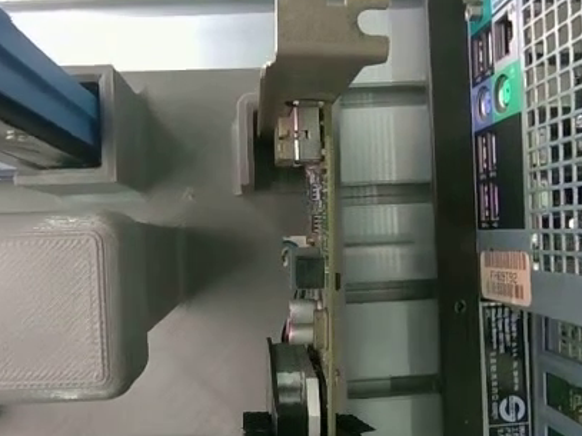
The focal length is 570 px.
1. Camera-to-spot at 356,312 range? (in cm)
23.3 cm
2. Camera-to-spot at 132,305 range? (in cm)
9.0 cm
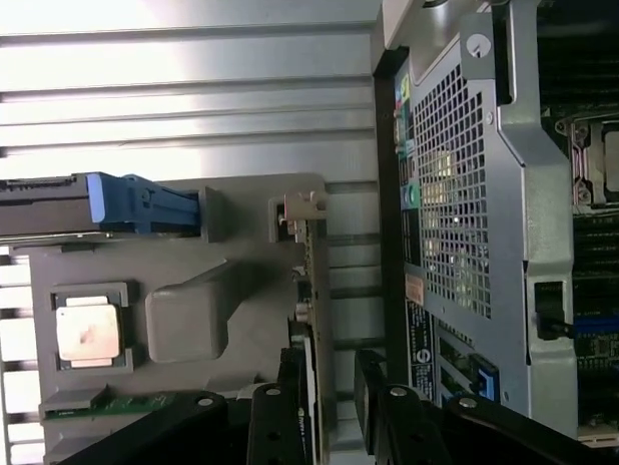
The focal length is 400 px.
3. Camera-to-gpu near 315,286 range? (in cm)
21.3 cm
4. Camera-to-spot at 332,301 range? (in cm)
30.0 cm
